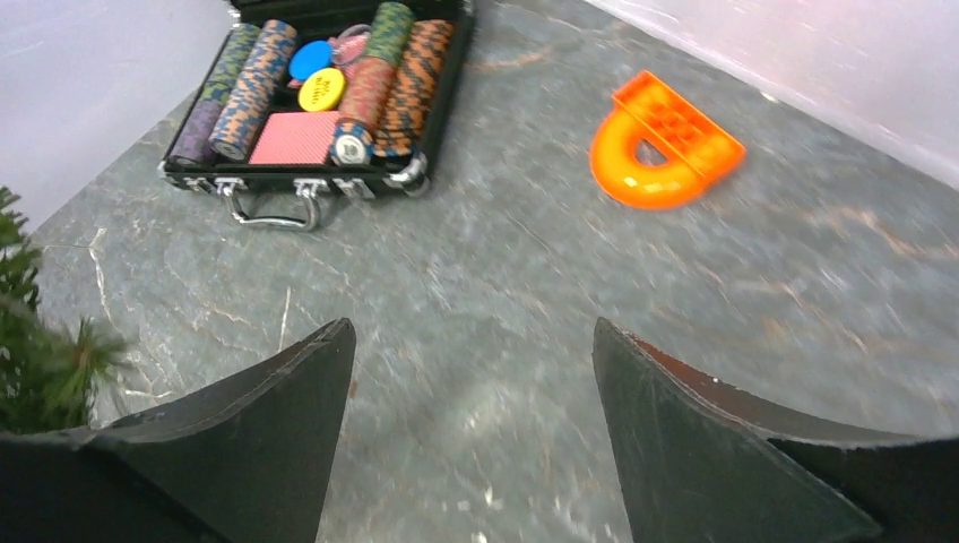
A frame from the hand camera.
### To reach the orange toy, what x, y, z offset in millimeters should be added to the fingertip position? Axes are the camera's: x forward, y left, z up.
(198, -128, 128)

